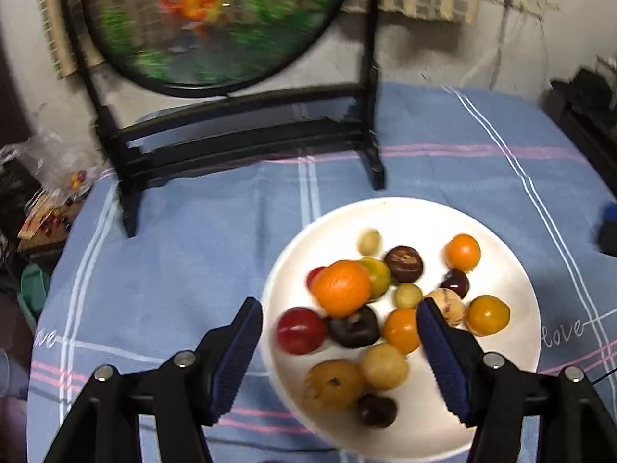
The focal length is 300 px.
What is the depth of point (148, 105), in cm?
87.8
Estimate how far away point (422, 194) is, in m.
0.361
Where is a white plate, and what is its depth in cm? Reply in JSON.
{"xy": [424, 433], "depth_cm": 18.7}
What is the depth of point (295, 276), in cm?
26.8
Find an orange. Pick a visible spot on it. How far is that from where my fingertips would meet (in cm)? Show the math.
Where the fingertips would meet: at (336, 301), depth: about 13.1 cm
Orange: at (342, 289), depth: about 21.4 cm
Ahead = object depth - fingertip depth = 21.4 - 13.1 = 8.3 cm
Right of the fingertips: about 0.4 cm
Down from the fingertips: about 1.3 cm
Straight-line distance = sqrt(ahead^2 + right^2 + down^2) = sqrt(8.3^2 + 0.4^2 + 1.3^2) = 8.4 cm
